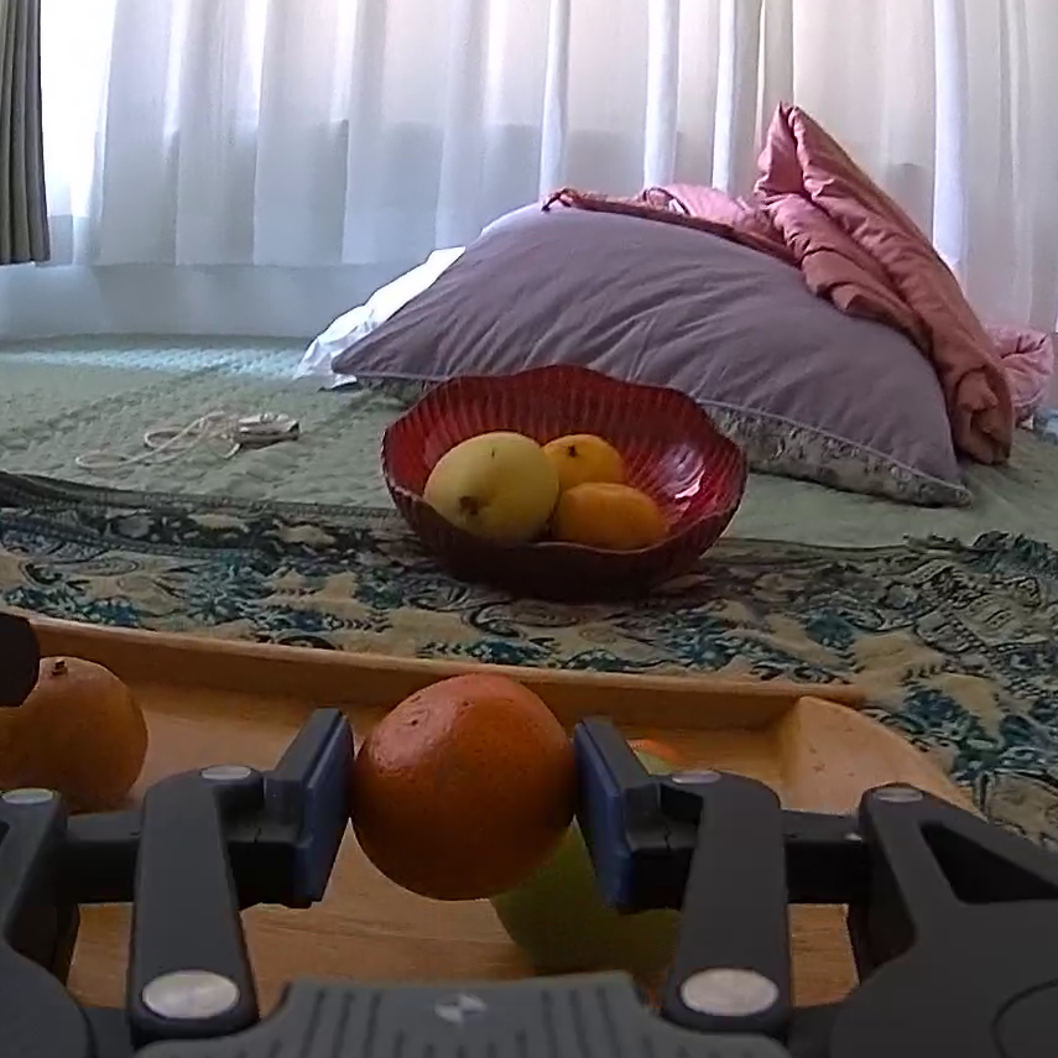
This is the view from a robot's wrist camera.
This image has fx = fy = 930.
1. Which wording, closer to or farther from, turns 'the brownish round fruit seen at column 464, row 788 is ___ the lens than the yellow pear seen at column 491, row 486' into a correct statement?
closer to
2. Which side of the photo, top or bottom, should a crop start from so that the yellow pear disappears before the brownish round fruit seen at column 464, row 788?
top
